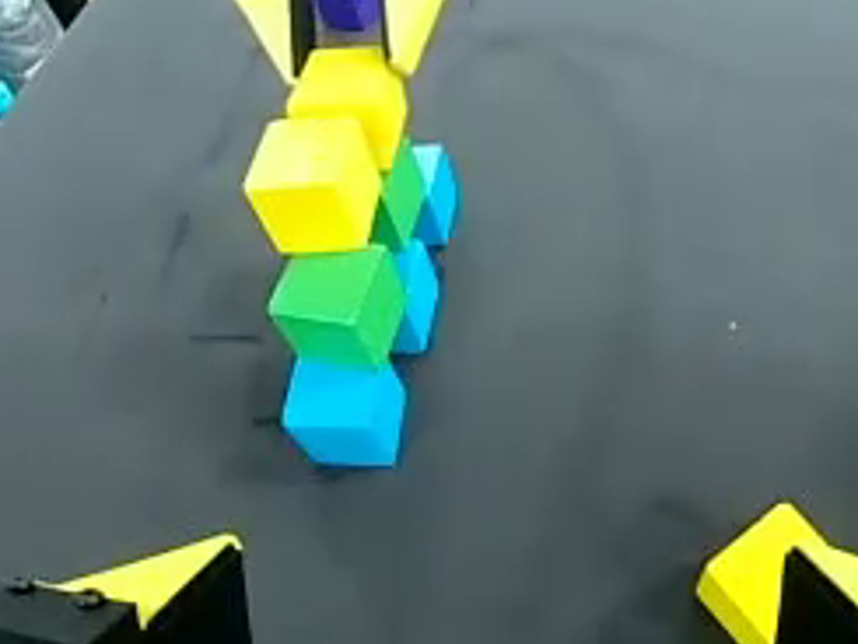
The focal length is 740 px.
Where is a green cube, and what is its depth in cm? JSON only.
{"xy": [341, 302], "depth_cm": 21.3}
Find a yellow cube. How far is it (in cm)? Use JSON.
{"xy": [316, 187], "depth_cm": 20.3}
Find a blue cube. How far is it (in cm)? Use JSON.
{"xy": [348, 407], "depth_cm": 22.4}
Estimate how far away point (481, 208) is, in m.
0.31
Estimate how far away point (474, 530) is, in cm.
22.6
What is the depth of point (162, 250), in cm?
32.4
